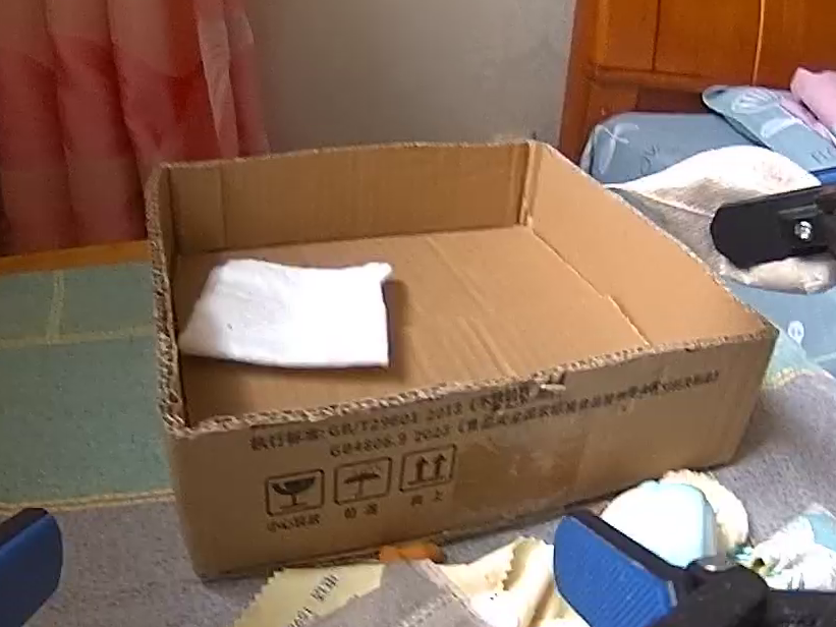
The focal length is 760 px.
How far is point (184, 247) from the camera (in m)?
0.473
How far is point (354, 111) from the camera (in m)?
1.326
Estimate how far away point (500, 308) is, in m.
0.419
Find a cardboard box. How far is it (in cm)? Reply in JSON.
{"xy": [609, 394], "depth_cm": 27.3}
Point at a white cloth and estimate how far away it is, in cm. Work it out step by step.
Pixel: (258, 311)
Edge pixels: (191, 311), (386, 316)
Span in the image = sqrt((386 - 191)^2 + (316 - 311)^2) = 195 px
Real span: about 9.8 cm
Distance from the camera = focal length * real span / span in the image = 760 * 9.8 / 195 = 38.2 cm
